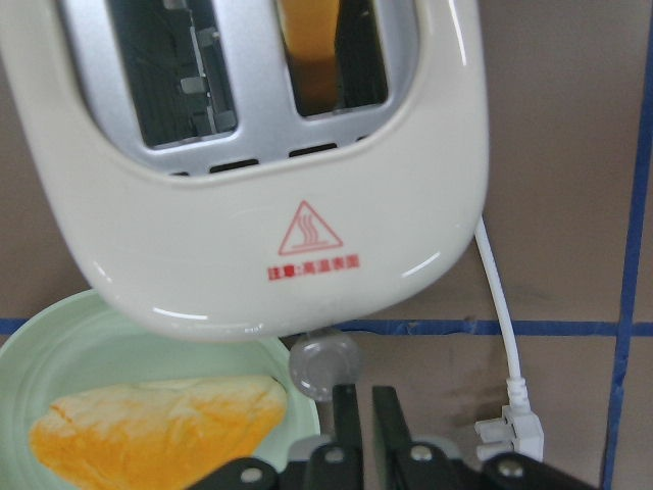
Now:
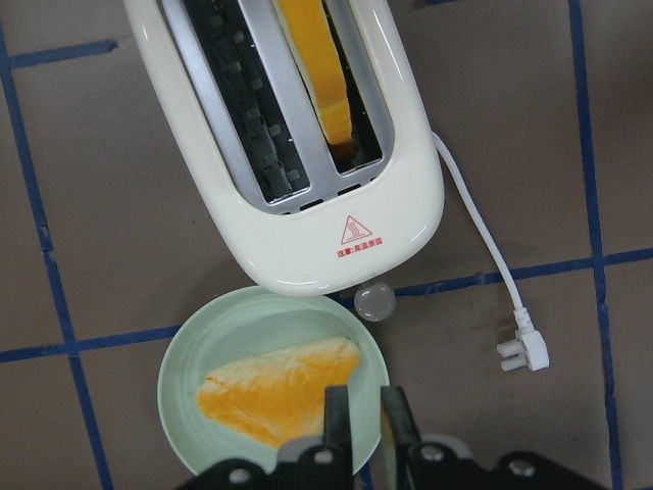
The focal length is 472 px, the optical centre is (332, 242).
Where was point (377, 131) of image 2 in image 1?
[387, 45]
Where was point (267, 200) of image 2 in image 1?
[147, 142]
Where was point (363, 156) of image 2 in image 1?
[350, 94]
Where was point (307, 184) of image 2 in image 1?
[234, 124]
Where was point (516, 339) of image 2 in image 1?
[503, 419]
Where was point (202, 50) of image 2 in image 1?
out of view
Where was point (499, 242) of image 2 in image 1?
[505, 281]
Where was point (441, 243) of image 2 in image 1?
hidden
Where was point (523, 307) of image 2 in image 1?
[522, 378]
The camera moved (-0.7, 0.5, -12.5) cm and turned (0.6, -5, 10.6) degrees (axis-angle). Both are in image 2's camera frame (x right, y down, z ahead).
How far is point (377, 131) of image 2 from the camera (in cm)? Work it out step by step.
In image 1: (387, 45)
Lens distortion: small
With the camera's turn undone = (387, 45) rotated by (-0.6, 5, -10.6) degrees = (391, 38)
Shift in y = 38 − 131 = -93 px
Pixels from centre = 38 − 242 = -204 px
Depth = (focal length × move down − pixels from centre × move ahead) / shift = (472 × 0.5 − (-204) × (-12.5)) / (-93) = (236 − 2550) / (-93) = -2314 / (-93) = 24.9 cm
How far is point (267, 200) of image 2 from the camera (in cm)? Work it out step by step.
In image 1: (147, 142)
Lens distortion: small
With the camera's turn undone = (147, 142) rotated by (-0.6, 5, -10.6) degrees = (179, 181)
Shift in x = 179 − 267 = -88 px
Pixels from centre = 179 − 332 = -153 px
Depth = (focal length × move right − pixels from centre × move ahead) / shift = (472 × (-0.7) − (-153) × (-12.5)) / (-88) = (-330.4 − 1912.5) / (-88) = -2242.9 / (-88) = 25.5 cm
